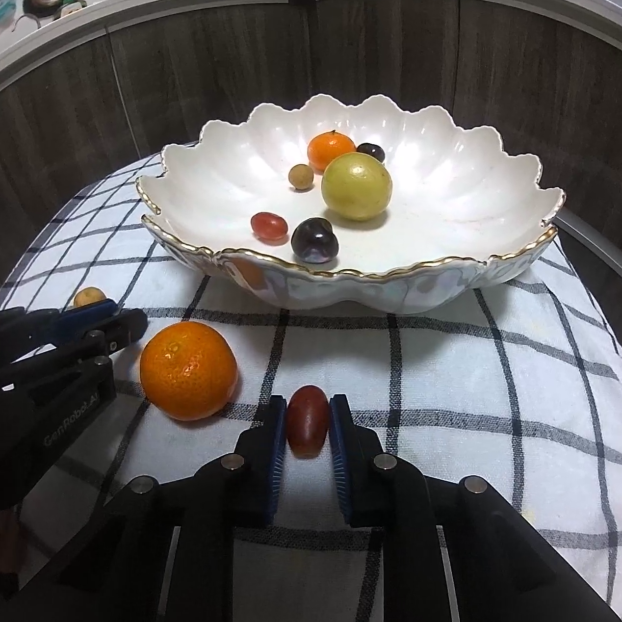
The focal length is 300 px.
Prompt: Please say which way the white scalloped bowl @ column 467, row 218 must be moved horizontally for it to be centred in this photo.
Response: Left

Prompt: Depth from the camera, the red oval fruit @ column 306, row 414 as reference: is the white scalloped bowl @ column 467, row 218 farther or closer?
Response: Farther

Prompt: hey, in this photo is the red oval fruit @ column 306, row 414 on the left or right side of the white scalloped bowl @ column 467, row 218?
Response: Left

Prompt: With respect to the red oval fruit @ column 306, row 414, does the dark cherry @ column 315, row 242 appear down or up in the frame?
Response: Up

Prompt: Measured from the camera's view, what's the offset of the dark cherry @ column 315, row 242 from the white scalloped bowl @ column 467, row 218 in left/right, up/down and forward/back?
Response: 11.8 centimeters left, 3.5 centimeters down, 3.4 centimeters back

